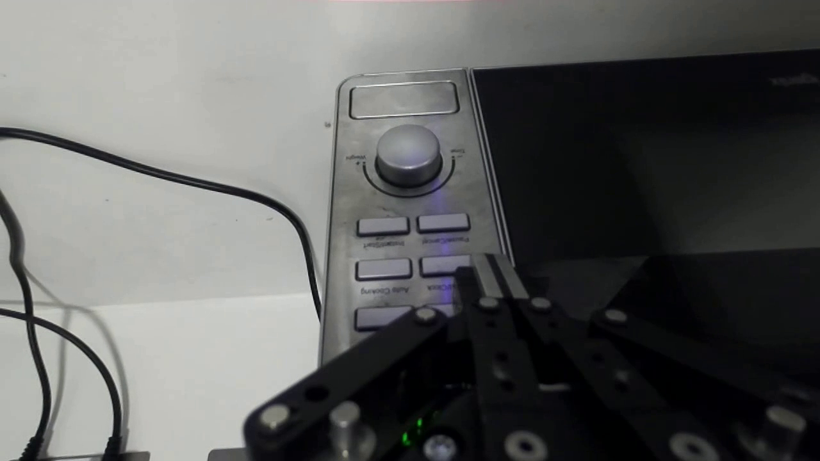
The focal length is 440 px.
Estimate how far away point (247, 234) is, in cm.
41.1
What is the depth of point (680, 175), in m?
0.209
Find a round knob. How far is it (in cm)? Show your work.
Pixel: (408, 155)
Opposite edges: (377, 155), (441, 155)
Apparent size = 441 - 377 = 64 px
True size ≈ 3.0 cm
Distance from the camera = focal length * true size / apparent size = 440 * 3.0 / 64 = 20.6 cm
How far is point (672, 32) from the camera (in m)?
0.261
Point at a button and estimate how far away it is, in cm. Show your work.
Pixel: (377, 269)
Opposite edges: (355, 270), (411, 268)
Apparent size = sqrt((411 - 355)^2 + (270 - 268)^2) = 56 px
True size ≈ 2.3 cm
Distance from the camera = focal length * true size / apparent size = 440 * 2.3 / 56 = 18.1 cm
